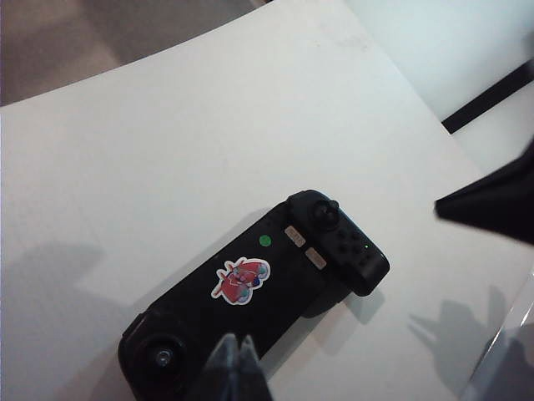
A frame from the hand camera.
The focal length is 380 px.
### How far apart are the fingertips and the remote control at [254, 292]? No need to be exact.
8 in.

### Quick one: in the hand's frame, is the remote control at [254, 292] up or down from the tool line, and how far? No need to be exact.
Down: 5 in.

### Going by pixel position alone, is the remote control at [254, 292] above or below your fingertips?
Above.

